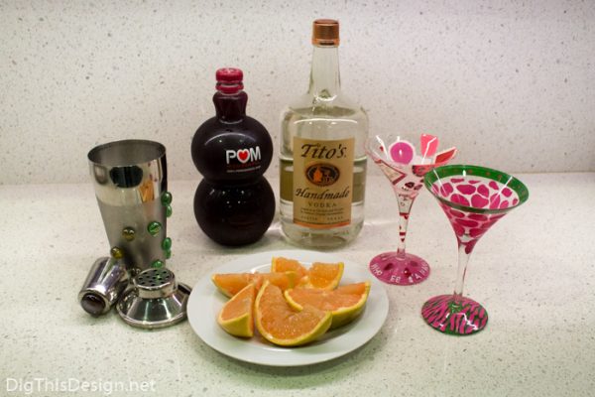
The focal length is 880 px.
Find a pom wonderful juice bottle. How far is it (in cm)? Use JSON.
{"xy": [233, 169], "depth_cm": 116.5}
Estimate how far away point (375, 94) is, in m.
1.401
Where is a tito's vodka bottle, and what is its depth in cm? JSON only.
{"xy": [323, 153], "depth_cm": 117.0}
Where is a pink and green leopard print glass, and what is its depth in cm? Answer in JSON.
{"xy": [469, 224], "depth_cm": 100.0}
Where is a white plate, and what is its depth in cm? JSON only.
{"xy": [285, 355], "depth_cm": 97.0}
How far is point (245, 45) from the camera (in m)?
1.346
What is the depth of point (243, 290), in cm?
104.8
